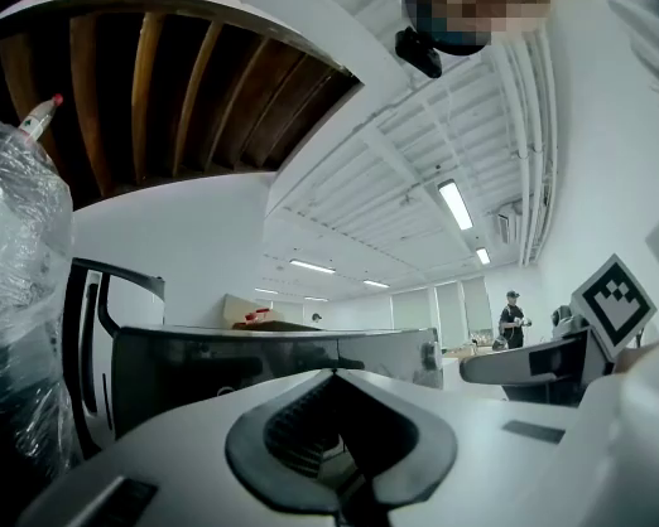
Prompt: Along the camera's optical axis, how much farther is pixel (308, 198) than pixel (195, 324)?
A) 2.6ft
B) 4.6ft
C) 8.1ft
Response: B

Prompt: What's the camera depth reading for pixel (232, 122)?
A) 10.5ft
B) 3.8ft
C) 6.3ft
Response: B

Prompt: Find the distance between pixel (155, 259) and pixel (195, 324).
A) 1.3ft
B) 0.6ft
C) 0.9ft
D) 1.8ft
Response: D

